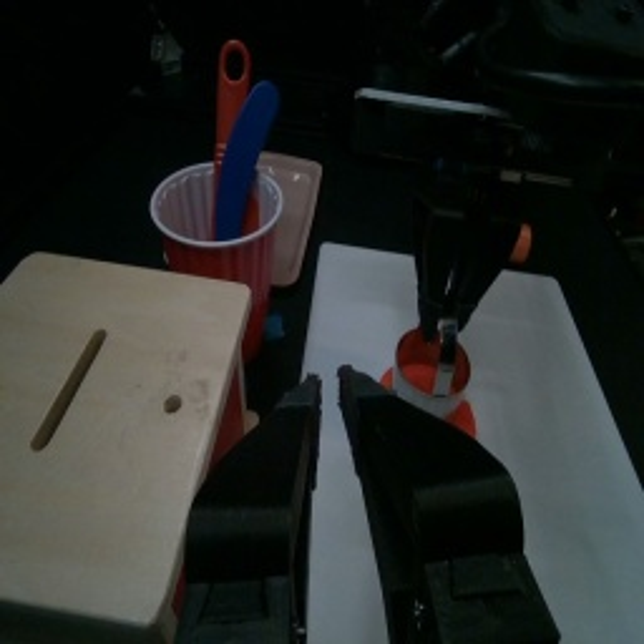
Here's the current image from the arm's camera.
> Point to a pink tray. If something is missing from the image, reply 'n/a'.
<300, 199>
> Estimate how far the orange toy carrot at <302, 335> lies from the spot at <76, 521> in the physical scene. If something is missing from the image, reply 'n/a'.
n/a
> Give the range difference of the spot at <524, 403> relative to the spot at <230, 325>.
It's 141 millimeters farther away.
